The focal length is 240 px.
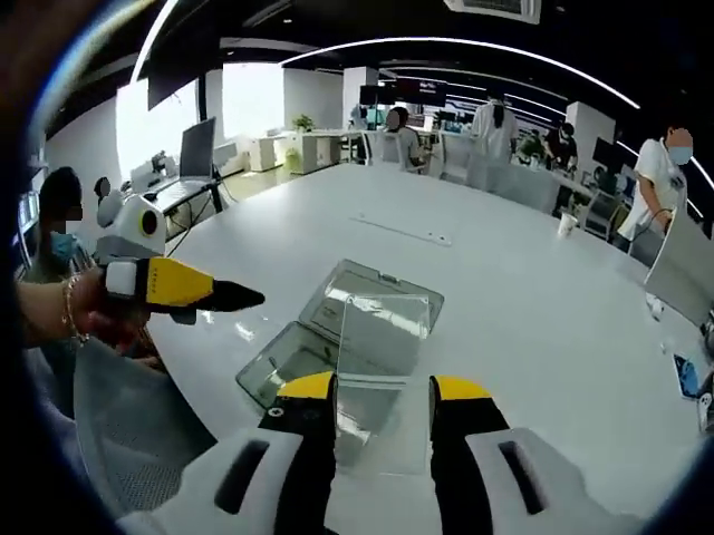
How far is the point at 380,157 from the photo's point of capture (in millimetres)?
2026

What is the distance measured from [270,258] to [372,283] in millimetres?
279

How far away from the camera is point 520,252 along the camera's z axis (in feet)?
1.823

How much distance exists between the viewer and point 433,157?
2.211m

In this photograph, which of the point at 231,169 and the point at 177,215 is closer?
the point at 177,215

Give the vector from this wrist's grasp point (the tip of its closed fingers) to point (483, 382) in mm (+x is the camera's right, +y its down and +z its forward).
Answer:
(138, 97, 145)

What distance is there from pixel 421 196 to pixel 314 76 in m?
5.746

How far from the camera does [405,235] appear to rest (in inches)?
23.07

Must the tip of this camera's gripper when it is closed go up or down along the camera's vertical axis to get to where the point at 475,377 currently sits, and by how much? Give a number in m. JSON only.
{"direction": "down", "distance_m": 0.090}

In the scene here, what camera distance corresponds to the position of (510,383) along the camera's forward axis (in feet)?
0.875

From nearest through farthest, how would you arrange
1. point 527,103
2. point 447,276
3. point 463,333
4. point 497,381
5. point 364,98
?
point 497,381 → point 463,333 → point 447,276 → point 364,98 → point 527,103

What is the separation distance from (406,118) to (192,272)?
8.051 ft

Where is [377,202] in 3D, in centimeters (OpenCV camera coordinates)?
(1.0, -23.3, 76.0)

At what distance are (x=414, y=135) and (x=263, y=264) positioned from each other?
2081 mm

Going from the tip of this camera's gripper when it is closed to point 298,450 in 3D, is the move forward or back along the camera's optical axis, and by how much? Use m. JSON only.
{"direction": "back", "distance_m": 0.077}

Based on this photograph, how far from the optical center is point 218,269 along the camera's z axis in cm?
44.4

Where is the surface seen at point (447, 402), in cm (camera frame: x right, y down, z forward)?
(2.9, 5.2, 8.0)

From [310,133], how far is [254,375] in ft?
14.513

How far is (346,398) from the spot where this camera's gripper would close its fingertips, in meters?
0.168

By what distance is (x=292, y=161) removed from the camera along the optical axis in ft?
12.385

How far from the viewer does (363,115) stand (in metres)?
3.702

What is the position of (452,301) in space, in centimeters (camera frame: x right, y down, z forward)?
(13.8, 5.2, 40.1)

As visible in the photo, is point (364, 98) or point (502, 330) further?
point (364, 98)

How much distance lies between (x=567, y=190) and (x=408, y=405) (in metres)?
3.242

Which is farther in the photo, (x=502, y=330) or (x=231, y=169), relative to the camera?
(x=231, y=169)

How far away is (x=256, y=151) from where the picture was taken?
12.441 feet

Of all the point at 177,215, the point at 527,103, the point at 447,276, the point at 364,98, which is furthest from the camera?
the point at 527,103
